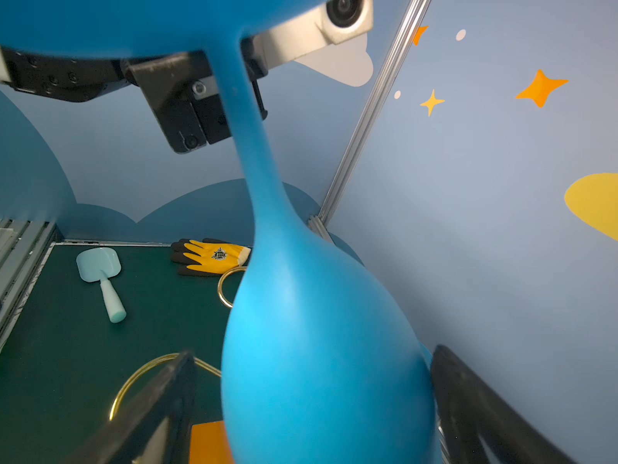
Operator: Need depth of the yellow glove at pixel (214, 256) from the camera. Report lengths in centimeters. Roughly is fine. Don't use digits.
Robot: seventy centimetres
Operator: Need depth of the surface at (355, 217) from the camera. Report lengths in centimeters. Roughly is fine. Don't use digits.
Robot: eighty centimetres
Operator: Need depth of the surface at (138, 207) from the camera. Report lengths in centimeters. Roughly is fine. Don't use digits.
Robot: sixty-nine centimetres
